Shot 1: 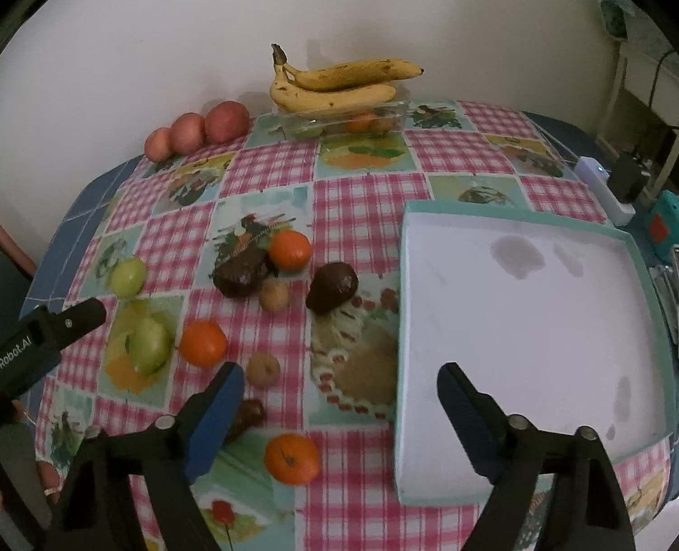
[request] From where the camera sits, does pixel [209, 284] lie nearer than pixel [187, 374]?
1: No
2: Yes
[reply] 1
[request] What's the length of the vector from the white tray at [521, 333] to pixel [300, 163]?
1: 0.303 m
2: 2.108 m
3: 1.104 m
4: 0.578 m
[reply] 1
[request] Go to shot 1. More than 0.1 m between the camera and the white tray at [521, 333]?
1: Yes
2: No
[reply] 1
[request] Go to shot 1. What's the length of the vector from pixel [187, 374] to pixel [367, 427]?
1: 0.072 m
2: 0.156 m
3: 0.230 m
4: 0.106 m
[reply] 2
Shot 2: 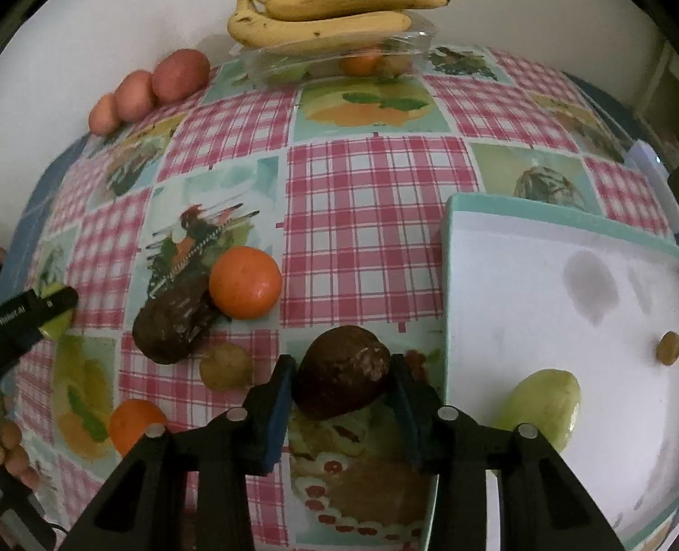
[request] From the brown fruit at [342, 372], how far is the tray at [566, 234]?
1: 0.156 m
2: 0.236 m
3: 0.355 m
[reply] 1
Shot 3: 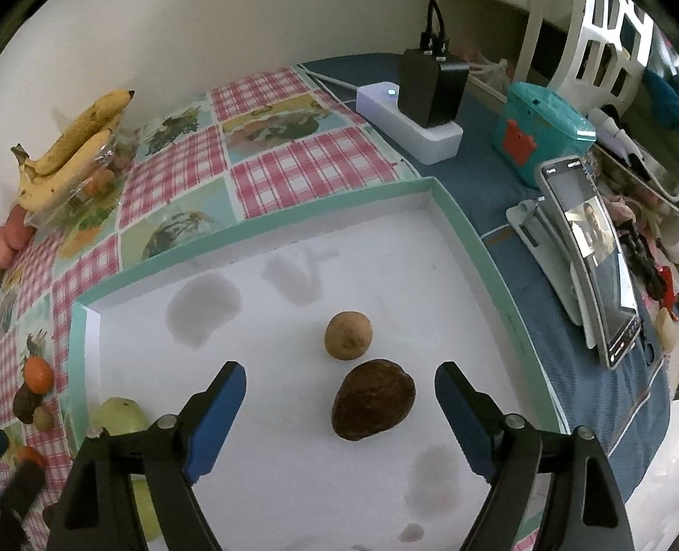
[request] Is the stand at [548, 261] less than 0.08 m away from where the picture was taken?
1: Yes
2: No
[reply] 2
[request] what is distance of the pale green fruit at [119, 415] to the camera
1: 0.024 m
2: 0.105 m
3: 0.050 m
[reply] 2
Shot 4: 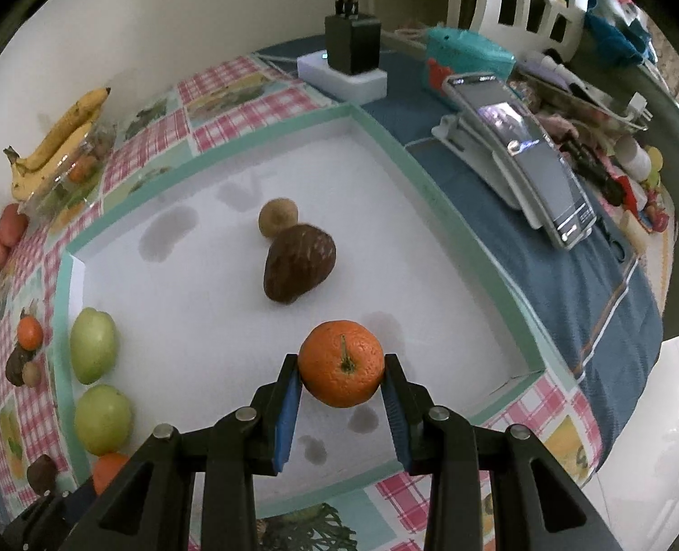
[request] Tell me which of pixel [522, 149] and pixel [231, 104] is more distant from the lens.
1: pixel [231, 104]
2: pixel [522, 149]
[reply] 1
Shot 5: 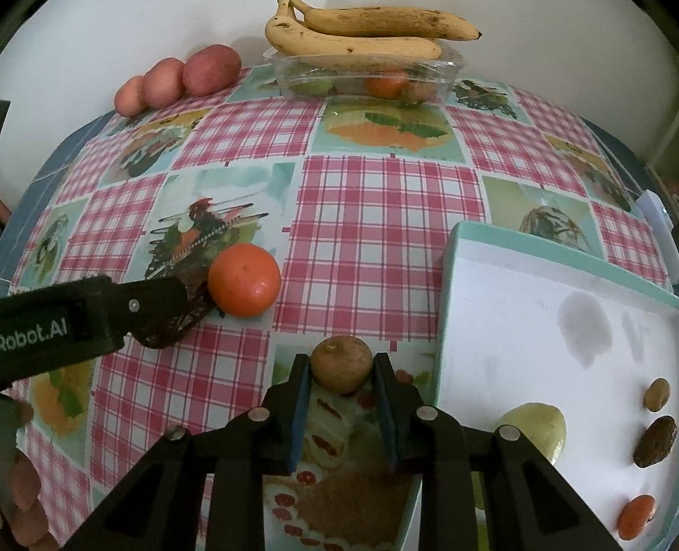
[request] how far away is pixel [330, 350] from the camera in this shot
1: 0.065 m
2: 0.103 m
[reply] 2
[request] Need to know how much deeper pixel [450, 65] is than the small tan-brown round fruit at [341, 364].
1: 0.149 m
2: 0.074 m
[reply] 2
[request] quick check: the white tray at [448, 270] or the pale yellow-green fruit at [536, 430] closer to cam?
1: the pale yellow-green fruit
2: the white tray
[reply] 1
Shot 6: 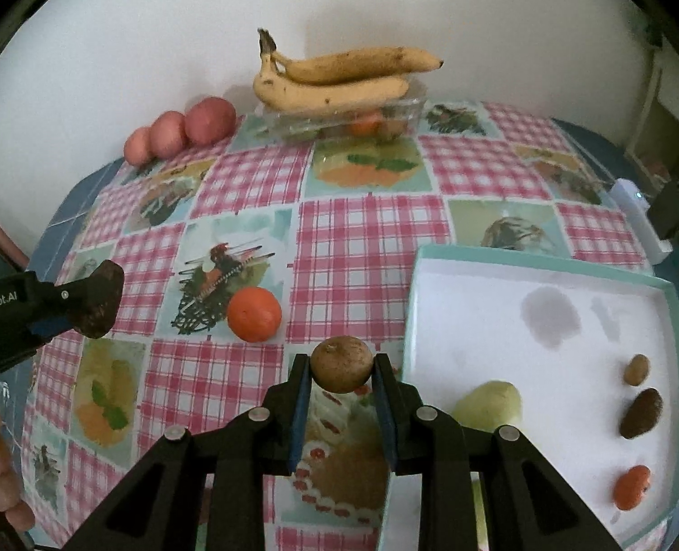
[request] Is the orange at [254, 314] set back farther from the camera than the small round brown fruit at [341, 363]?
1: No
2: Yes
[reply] 2
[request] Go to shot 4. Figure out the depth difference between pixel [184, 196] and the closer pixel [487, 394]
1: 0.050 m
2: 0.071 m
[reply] 2
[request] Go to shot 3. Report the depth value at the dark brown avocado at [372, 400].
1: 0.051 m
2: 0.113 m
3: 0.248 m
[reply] 2
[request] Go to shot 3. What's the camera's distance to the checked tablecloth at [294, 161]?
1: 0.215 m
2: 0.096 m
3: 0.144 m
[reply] 1
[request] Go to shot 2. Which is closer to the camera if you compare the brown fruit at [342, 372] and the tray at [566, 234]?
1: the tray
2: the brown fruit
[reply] 2
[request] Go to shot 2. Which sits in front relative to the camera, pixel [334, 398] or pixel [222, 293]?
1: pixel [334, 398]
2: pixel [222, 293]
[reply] 1
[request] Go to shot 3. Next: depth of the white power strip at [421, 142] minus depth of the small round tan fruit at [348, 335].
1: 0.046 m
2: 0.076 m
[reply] 2
